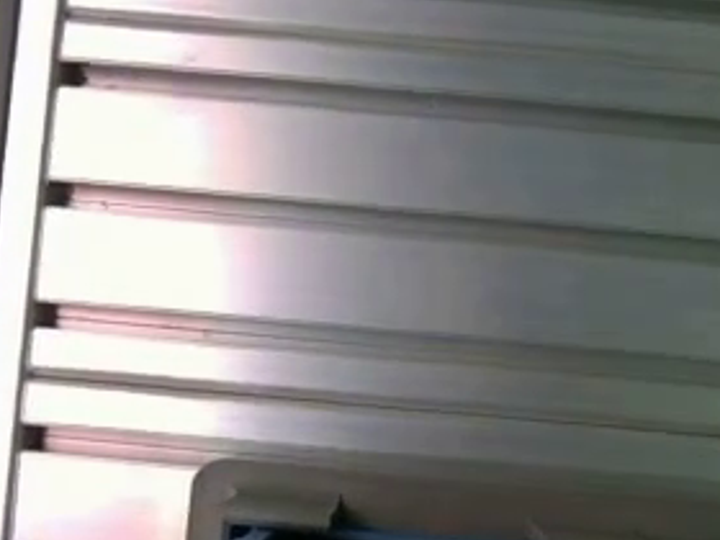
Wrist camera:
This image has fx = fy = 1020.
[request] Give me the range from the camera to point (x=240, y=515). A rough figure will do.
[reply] Approximately 0.28 m.
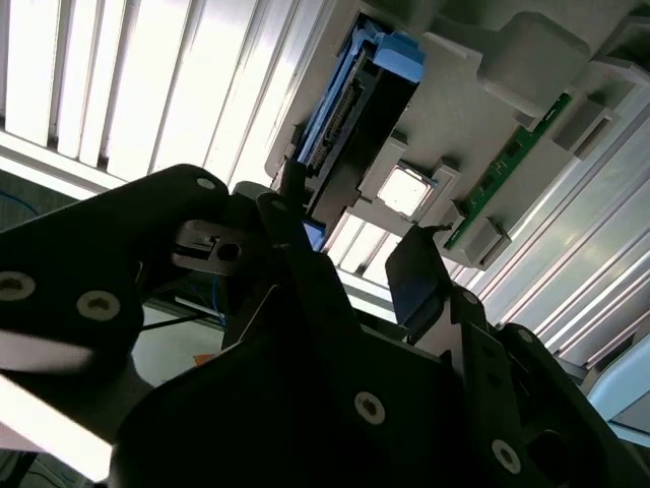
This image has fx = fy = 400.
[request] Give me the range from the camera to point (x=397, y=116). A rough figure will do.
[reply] Approximately 0.14 m.
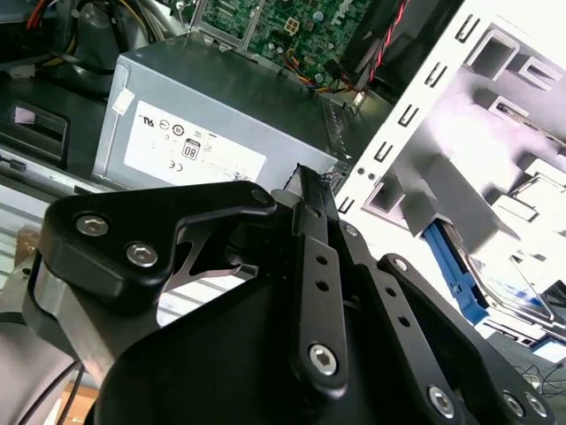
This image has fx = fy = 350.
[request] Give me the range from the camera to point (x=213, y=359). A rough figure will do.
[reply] Approximately 0.06 m.
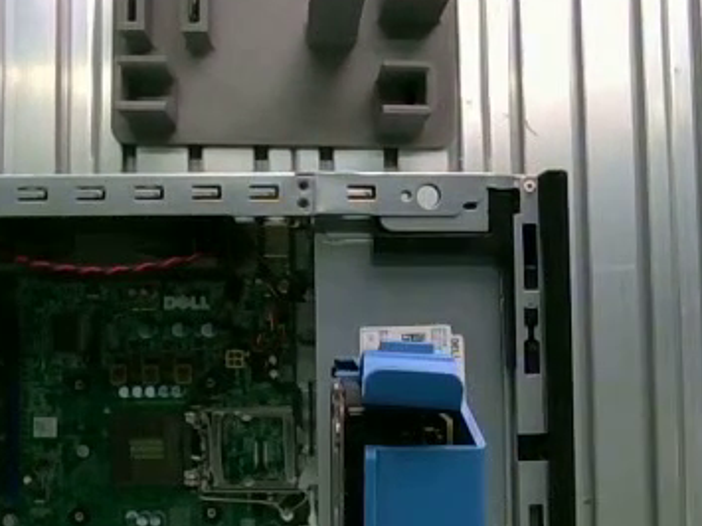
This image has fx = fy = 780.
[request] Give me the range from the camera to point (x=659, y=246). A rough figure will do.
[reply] Approximately 0.49 m.
